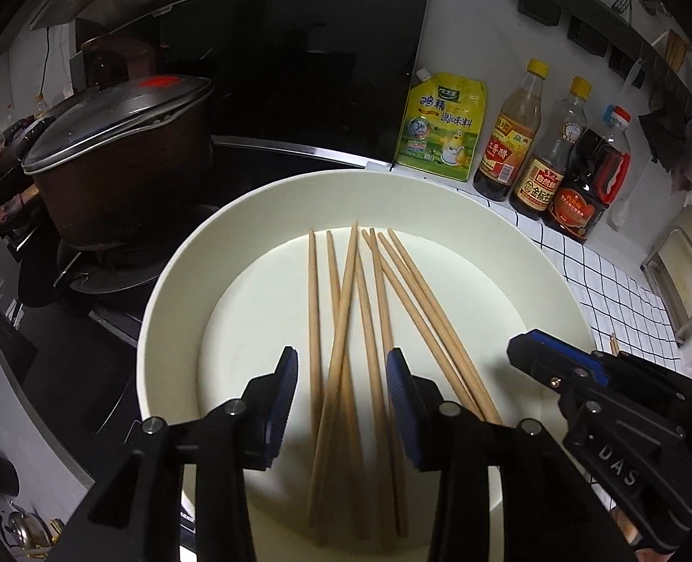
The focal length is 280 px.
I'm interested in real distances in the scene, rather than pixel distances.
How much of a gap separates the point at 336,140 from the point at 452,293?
12.05 inches

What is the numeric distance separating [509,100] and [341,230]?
12.90 inches

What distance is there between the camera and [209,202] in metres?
0.217

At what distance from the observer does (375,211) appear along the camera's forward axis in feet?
0.841

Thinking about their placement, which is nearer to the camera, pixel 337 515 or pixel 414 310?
pixel 337 515

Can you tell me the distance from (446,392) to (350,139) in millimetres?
374

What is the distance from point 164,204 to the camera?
0.182m

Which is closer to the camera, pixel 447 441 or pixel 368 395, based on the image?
pixel 447 441

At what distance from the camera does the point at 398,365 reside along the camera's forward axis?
0.105 m

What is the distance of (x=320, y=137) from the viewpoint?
1.331 feet

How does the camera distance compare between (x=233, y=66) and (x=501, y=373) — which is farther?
(x=233, y=66)

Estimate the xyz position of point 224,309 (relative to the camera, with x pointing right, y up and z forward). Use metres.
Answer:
(-0.089, -0.021, 0.193)

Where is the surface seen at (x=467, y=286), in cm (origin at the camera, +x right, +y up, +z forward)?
(10.9, -0.5, 23.8)

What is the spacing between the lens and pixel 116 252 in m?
0.175

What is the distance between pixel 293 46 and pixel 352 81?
10.6cm

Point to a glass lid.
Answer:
(116, 117)

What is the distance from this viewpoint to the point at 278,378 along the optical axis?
9.7 cm

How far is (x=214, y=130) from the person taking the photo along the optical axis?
1.418ft
